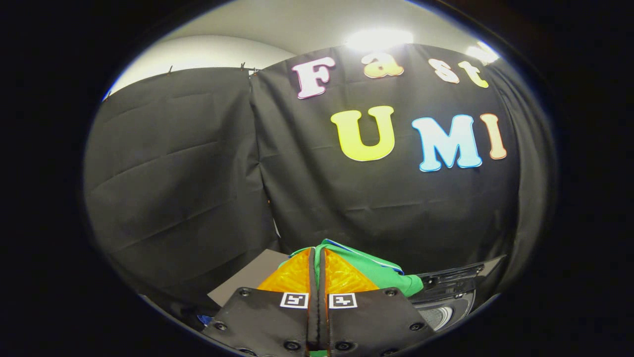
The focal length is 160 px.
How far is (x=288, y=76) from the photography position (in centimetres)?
77.5

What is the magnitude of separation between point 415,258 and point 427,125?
2.868 feet

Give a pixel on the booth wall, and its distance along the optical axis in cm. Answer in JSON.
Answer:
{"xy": [198, 173], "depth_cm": 62.4}

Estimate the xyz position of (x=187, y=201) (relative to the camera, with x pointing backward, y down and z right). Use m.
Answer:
(-0.574, 0.087, -0.634)

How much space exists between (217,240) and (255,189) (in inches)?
15.83

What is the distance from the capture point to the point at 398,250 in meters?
0.821

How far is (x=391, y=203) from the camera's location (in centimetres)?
79.1

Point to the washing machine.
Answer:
(446,292)

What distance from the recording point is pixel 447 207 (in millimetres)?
666

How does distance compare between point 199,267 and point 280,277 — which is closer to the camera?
point 280,277

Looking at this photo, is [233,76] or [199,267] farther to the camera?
[233,76]

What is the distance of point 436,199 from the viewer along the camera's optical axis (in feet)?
2.250

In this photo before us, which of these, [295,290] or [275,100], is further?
[275,100]

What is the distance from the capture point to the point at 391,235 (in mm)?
821

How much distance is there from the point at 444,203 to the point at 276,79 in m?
1.278

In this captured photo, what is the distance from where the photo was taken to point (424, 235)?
0.744 meters

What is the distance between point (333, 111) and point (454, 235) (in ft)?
3.532

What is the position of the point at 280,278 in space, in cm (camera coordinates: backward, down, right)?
(-8.6, 6.8, -2.6)

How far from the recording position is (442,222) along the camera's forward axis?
2.262 ft
